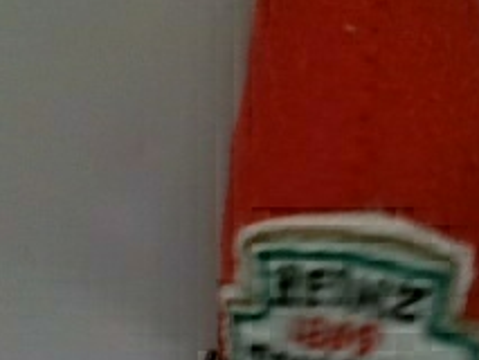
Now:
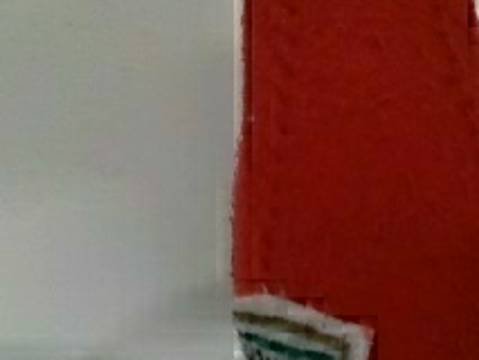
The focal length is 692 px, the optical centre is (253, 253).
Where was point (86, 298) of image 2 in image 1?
out of view
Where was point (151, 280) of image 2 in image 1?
out of view
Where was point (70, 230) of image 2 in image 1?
out of view
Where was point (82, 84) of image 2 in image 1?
out of view
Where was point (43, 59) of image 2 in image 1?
out of view
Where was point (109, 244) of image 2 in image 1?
out of view
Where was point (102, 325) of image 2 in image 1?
out of view
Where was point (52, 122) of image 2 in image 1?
out of view
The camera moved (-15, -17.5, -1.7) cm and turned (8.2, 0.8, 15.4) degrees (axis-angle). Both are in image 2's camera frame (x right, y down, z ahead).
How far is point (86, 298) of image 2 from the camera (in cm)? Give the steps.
Same point in image 1: out of view, so can't triangulate
Depth by eye ≈ 25.0 cm
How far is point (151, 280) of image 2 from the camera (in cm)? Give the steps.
Same point in image 1: out of view, so can't triangulate
Depth by eye ≈ 25.2 cm
